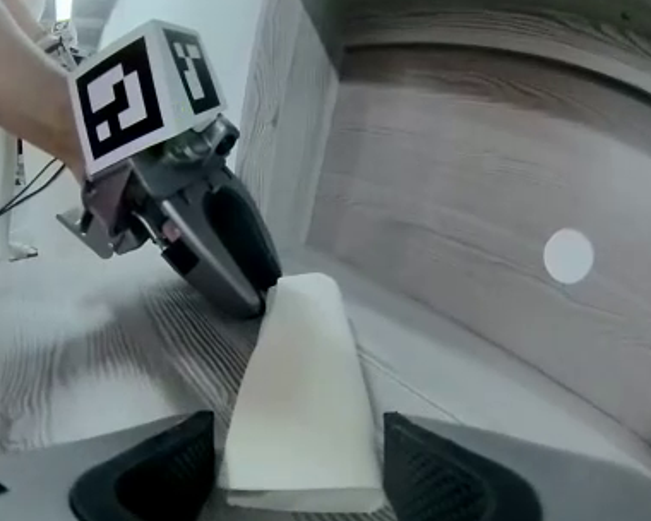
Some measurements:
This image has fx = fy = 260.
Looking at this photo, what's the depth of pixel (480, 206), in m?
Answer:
0.252 meters
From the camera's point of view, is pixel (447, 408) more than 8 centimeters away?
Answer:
yes
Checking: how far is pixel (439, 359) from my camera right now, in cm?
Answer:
20.6 centimeters
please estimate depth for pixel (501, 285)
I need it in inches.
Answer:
9.7 inches
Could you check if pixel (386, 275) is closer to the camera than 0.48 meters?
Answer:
yes
